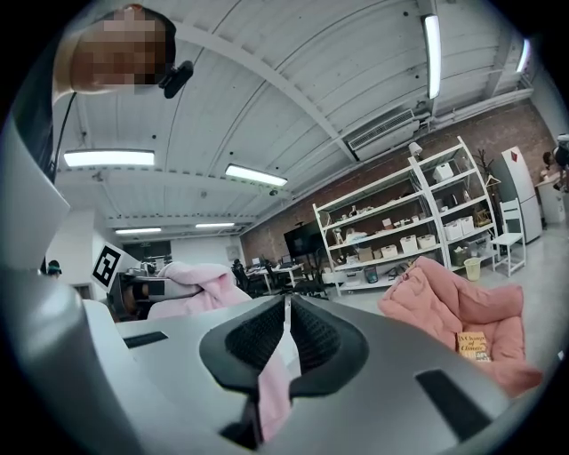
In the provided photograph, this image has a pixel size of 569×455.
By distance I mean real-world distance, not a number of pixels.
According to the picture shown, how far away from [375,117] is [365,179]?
1.354 m

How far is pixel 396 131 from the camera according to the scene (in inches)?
78.66

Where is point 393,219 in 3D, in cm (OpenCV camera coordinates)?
(219.4, -13.5, 234.2)

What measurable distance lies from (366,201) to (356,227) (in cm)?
64.0

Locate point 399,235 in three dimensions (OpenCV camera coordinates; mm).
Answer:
(2312, 192, 2279)

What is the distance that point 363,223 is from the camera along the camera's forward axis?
2.791 m

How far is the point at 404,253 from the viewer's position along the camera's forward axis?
6.201 ft

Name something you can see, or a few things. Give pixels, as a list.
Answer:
- thin pink strip [271, 391]

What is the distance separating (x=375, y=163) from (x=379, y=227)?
4.871 feet

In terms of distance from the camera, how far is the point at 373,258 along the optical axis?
2378 mm

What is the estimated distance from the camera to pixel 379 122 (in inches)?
76.86

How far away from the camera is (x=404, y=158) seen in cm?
213.7

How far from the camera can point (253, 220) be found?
5.289 m

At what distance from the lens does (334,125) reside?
2.154 m
